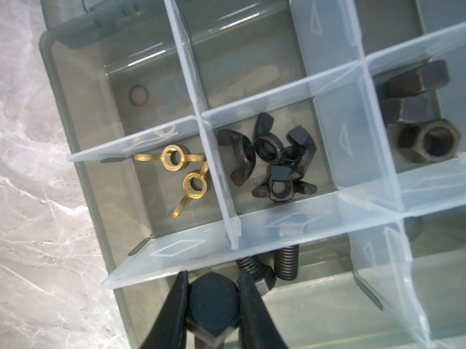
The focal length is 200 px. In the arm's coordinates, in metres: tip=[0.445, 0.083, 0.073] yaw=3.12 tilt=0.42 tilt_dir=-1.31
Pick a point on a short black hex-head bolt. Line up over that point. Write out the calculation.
Short black hex-head bolt: pixel (213, 302)
Going straight down, the gripper lands at: (216, 283)
Error right in the image ≈ 0.001 m
Error up in the image ≈ 0.004 m
Image right, in the arm's axes = (cos(yaw), sin(yaw)) = (cos(3.12), sin(3.12)) = (-1.000, 0.022)
Image up, in the arm's axes = (-sin(yaw), cos(yaw)) = (-0.022, -1.000)
Move = error right * image right + error up * image up = 0.001 * (-1.000, 0.022) + 0.004 * (-0.022, -1.000) = (-0.001, -0.004) m
Target = tip + move = (0.445, 0.083) + (-0.001, -0.004) = (0.444, 0.079) m
Distance to move = sqrt((-0.001)^2 + (-0.004)^2) = 0.004 m
Lined up before moving (within 0.02 m)? 0.004 < 0.02, so yes
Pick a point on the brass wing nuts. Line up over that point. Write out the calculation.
Brass wing nuts: pixel (165, 164)
Going straight down, the gripper lands at: (216, 283)
Error right in the image ≈ -0.042 m
Error up in the image ≈ 0.052 m
Image right, in the arm's axes = (cos(yaw), sin(yaw)) = (cos(3.12), sin(3.12)) = (-1.000, 0.022)
Image up, in the arm's axes = (-sin(yaw), cos(yaw)) = (-0.022, -1.000)
Move = error right * image right + error up * image up = -0.042 * (-1.000, 0.022) + 0.052 * (-0.022, -1.000) = (0.041, -0.053) m
Target = tip + move = (0.445, 0.083) + (0.041, -0.053) = (0.486, 0.030) m
Distance to move = sqrt(0.041^2 + (-0.053)^2) = 0.067 m
Lined up before moving (within 0.02 m)? 0.067 >= 0.02, so no
